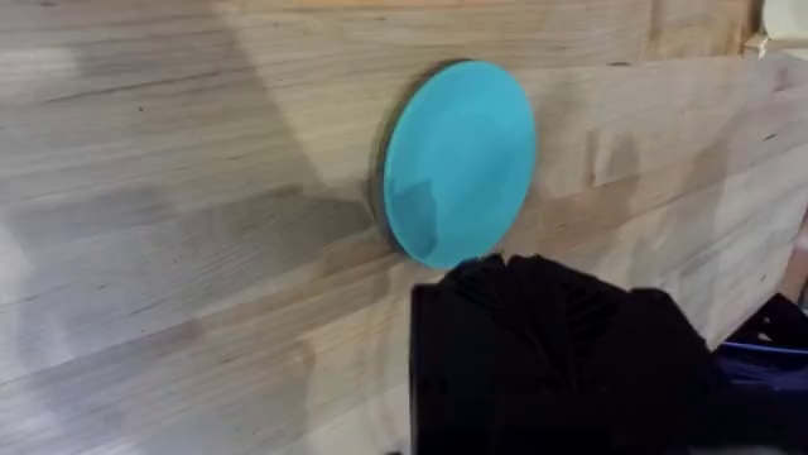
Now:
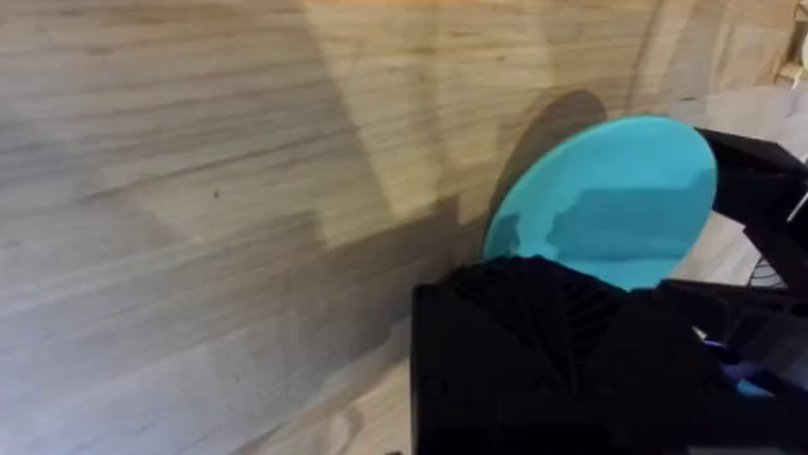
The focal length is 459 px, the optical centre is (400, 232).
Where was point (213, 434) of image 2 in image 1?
[160, 304]
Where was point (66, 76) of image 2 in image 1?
[26, 19]
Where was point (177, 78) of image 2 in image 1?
[102, 24]
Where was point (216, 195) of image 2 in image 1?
[140, 109]
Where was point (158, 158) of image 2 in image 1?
[94, 78]
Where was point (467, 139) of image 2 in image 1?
[361, 84]
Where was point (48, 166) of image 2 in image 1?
[19, 77]
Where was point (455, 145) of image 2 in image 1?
[349, 89]
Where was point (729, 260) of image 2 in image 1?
[741, 242]
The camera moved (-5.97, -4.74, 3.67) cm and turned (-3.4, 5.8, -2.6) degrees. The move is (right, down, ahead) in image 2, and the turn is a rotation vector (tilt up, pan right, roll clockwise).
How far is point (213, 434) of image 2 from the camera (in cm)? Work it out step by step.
Match in image 1: (160, 304)
Lens distortion: small
With the camera's turn undone = (160, 304) rotated by (3.4, -5.8, 2.6) degrees = (97, 267)
Parallax in y = 267 - 434 = -167 px
Pixels from centre = 267 - 232 = 35 px
Depth = (focal length * move down - pixels from centre * move ahead) / parallax = (459 * (-4.74) - 35 * 3.67) / (-167) = (-2175.66 - 128.45) / (-167) = -2304.11 / (-167) = 13.8 cm
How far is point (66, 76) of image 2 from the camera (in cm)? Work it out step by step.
Match in image 1: (26, 19)
Lens distortion: small
With the camera's turn undone = (26, 19) rotated by (3.4, -5.8, 2.6) degrees = (-61, -58)
Parallax in y = -58 - 76 = -134 px
Pixels from centre = -58 - 232 = -290 px
Depth = (focal length * move down - pixels from centre * move ahead) / parallax = (459 * (-4.74) - (-290) * 3.67) / (-134) = (-2175.66 - (-1064.3)) / (-134) = -1111.36 / (-134) = 8.3 cm
